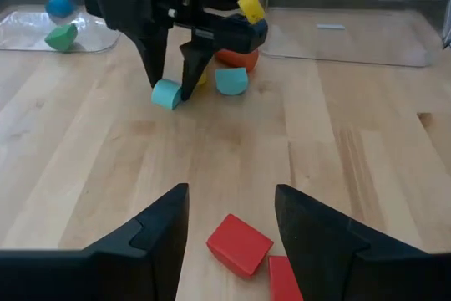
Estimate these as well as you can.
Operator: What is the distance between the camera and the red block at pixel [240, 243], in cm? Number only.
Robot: 18.8
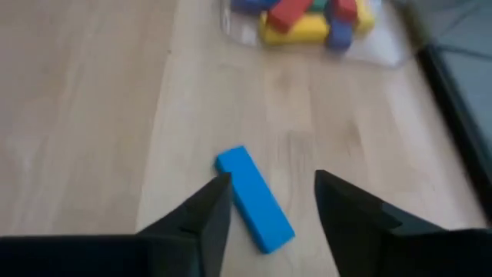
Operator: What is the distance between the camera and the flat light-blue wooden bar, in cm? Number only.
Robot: 17.5
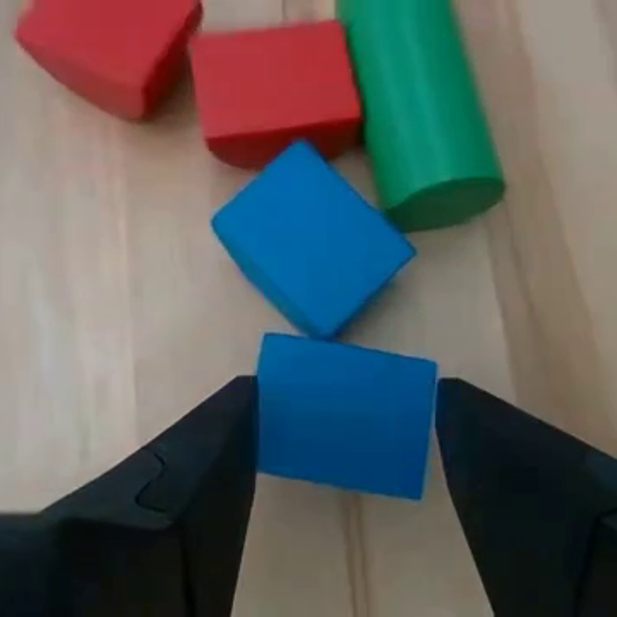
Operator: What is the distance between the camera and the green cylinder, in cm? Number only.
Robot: 12.3
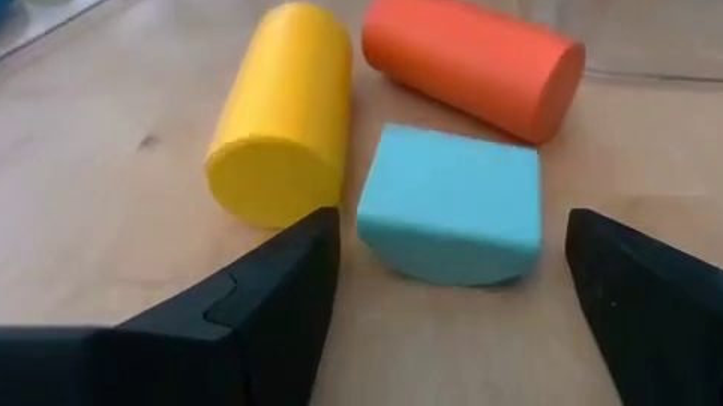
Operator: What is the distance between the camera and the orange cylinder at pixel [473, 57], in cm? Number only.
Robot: 13.1
